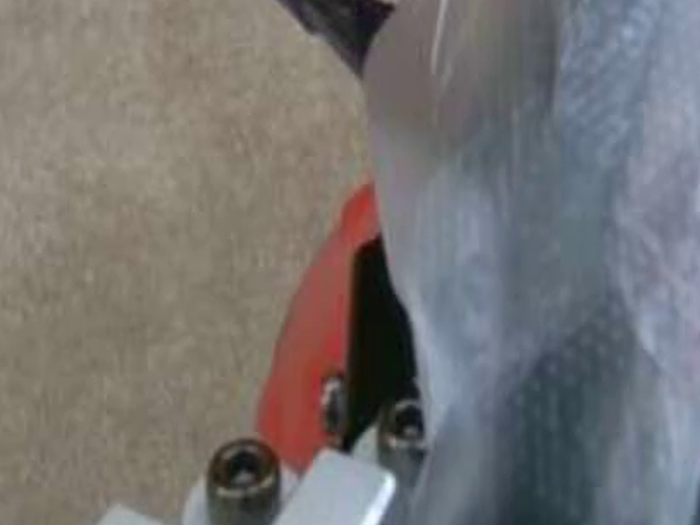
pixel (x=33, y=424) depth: 0.468m
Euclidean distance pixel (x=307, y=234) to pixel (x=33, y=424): 0.188m
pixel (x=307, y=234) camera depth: 0.559m
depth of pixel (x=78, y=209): 0.533m
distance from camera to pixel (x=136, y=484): 0.464m
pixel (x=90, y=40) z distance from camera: 0.596m
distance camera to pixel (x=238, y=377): 0.504m
